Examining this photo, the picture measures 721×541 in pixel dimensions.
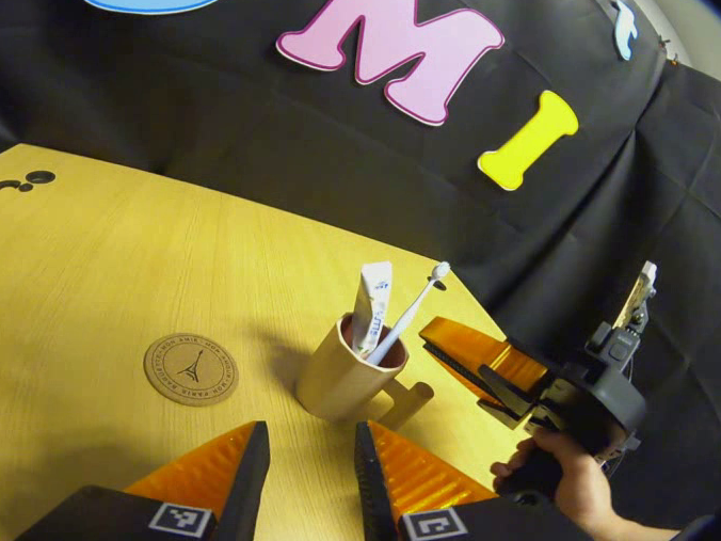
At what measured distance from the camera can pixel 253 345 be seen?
33.7 cm

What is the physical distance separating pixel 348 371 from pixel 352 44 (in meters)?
0.547

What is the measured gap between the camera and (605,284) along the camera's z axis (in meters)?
0.807

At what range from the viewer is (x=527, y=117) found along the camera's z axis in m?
0.631

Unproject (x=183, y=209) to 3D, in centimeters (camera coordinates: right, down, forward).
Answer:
(-28.7, -11.6, 49.9)

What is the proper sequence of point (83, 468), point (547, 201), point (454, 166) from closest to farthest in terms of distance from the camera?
point (83, 468)
point (454, 166)
point (547, 201)

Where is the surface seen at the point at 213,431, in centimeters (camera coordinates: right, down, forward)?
(-11.3, 14.7, 22.6)

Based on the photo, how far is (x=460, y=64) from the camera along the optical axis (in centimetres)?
51.3

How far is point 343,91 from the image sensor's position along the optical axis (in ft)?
1.693

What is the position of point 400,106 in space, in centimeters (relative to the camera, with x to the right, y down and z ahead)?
(8.2, -34.3, 56.3)

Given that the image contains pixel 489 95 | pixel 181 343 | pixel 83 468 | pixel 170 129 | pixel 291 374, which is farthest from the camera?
pixel 489 95

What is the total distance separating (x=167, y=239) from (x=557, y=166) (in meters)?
0.875

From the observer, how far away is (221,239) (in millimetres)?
483

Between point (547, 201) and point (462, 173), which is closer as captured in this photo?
point (462, 173)

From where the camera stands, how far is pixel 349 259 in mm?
644

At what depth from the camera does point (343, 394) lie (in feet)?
0.946

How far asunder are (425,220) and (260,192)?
38.5 cm

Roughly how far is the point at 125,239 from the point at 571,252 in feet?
3.565

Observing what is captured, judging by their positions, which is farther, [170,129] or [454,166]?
[454,166]

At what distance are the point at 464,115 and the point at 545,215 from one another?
43.7 cm

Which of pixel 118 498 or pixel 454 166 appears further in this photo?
pixel 454 166

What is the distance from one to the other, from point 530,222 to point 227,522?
3.218 feet

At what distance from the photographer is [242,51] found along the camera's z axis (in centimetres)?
41.2
